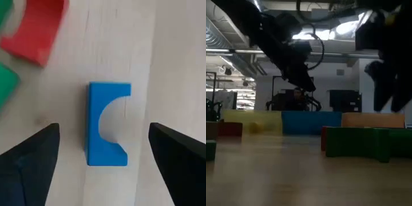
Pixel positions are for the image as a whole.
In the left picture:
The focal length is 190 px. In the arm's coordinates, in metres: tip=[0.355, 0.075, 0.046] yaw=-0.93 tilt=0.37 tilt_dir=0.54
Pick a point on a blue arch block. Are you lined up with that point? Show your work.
Blue arch block: at (94, 123)
Where the gripper would land: (99, 128)
Error right in the picture ≈ -0.003 m
Error up in the picture ≈ 0.004 m
Picture right, in the arm's axes = (cos(yaw), sin(yaw)) = (cos(-0.93), sin(-0.93)) = (0.598, -0.802)
Picture up, in the arm's axes = (-sin(yaw), cos(yaw)) = (0.802, 0.598)
Move = error right · picture right + error up · picture up = -0.003 · (0.598, -0.802) + 0.004 · (0.802, 0.598) = (0.001, 0.005) m
New position = tip + move = (0.355, 0.075) + (0.001, 0.005) = (0.356, 0.080) m
Distance to move = √(0.001² + 0.005²) = 0.005 m
Lined up (within 0.02 m)? 0.005 < 0.02, so yes
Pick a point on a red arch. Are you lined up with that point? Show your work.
Red arch: at (35, 31)
Where the gripper would land: (99, 128)
Error right in the picture ≈ -0.045 m
Error up in the picture ≈ 0.070 m
Picture right, in the arm's axes = (cos(yaw), sin(yaw)) = (cos(-0.93), sin(-0.93)) = (0.598, -0.802)
Picture up, in the arm's axes = (-sin(yaw), cos(yaw)) = (0.802, 0.598)
Move = error right · picture right + error up · picture up = -0.045 · (0.598, -0.802) + 0.070 · (0.802, 0.598) = (0.029, 0.078) m
New position = tip + move = (0.355, 0.075) + (0.029, 0.078) = (0.384, 0.153) m
Distance to move = √(0.029² + 0.078²) = 0.083 m
Lined up (within 0.02 m)? 0.083 ≥ 0.02, so no
